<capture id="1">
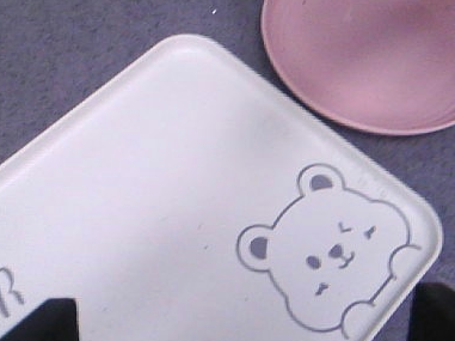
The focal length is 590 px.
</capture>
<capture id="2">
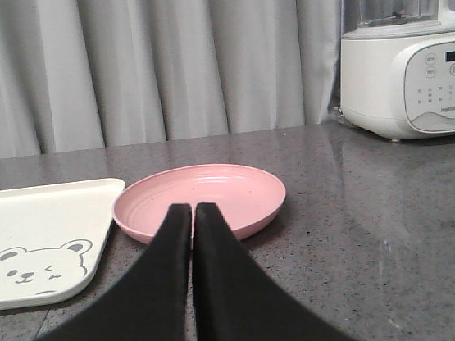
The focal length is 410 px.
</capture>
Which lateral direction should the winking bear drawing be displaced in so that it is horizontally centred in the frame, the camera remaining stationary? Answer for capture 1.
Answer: Left
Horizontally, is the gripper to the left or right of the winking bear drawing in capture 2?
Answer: Right
